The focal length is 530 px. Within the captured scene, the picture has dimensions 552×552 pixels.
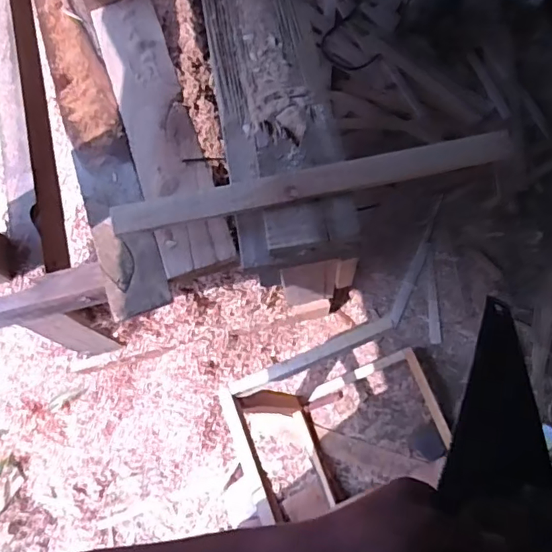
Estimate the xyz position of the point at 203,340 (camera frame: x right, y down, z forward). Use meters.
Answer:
(-0.166, 0.146, 1.205)

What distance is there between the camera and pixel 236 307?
114.2cm

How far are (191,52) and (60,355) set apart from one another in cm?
79.9

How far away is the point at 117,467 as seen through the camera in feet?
4.581

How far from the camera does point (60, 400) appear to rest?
138.4cm

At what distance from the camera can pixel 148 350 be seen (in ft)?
3.958

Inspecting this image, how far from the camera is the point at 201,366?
125.5 centimetres

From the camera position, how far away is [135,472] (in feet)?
4.526

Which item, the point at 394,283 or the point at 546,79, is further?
the point at 546,79

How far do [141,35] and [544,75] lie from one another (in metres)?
1.248

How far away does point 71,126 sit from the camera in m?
0.729

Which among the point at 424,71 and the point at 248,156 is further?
the point at 424,71

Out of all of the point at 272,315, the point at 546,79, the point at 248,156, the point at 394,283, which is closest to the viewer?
the point at 248,156

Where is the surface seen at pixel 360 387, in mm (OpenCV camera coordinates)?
(212, 279, 1321)

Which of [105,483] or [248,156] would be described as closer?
[248,156]

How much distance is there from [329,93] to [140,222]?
0.959 m

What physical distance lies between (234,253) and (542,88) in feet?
4.235

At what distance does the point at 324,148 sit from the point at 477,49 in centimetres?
106.5

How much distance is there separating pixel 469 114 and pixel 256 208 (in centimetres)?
102.7

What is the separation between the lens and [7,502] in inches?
60.17

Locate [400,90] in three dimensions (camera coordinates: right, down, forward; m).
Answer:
(0.345, -0.514, 1.432)

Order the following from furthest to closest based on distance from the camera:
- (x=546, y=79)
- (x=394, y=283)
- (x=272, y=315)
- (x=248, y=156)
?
1. (x=546, y=79)
2. (x=394, y=283)
3. (x=272, y=315)
4. (x=248, y=156)

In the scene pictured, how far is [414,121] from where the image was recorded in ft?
4.742
